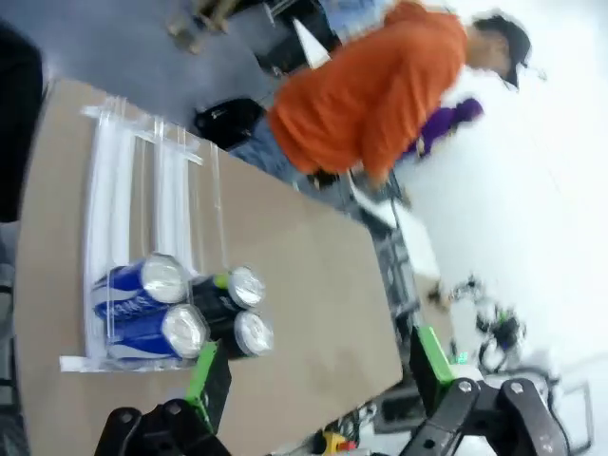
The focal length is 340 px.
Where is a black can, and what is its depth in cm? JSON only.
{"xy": [245, 336], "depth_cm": 37.1}
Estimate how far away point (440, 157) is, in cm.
459.1
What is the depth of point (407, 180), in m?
4.825
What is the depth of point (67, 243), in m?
0.357
